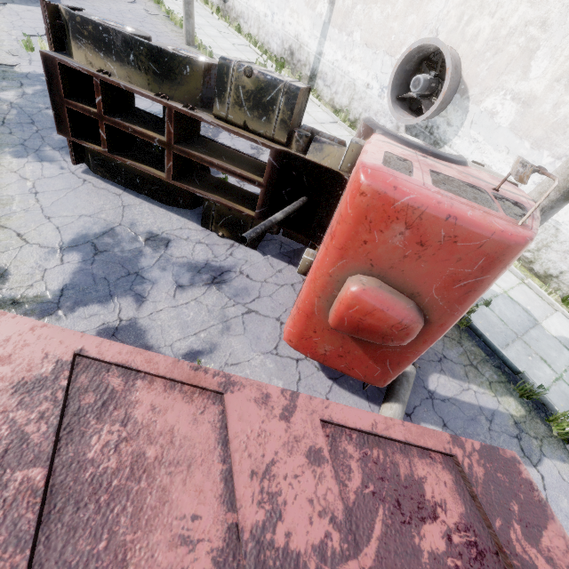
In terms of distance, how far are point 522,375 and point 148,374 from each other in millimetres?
7096

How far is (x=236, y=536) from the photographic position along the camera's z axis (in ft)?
3.30

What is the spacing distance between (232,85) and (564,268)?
924cm

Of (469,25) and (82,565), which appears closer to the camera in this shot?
(82,565)

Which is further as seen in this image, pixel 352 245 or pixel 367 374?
pixel 367 374

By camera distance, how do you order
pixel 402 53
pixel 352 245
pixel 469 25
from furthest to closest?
pixel 402 53 → pixel 469 25 → pixel 352 245

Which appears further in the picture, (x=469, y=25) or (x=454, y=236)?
(x=469, y=25)

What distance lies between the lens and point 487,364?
18.9 ft

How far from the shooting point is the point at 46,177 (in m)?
6.25

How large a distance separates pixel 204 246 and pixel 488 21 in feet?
31.4

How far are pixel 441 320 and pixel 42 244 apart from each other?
659 cm

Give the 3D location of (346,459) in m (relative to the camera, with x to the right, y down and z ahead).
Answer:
(0.27, 0.76, 1.24)

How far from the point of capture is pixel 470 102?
8391mm

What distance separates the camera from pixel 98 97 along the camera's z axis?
5172 mm

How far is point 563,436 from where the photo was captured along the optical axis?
5.00 meters

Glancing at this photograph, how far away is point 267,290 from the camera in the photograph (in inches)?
224

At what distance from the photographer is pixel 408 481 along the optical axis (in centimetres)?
124

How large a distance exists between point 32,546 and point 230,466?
2.03 ft

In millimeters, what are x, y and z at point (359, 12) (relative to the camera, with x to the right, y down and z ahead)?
(2814, -10173, 10656)

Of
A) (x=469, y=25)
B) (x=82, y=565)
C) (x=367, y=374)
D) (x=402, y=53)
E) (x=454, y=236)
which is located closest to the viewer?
(x=82, y=565)

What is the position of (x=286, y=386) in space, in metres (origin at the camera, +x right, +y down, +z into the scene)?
(0.04, 1.64, 4.57)

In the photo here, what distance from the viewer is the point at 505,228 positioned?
103 inches

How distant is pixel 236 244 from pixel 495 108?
323 inches
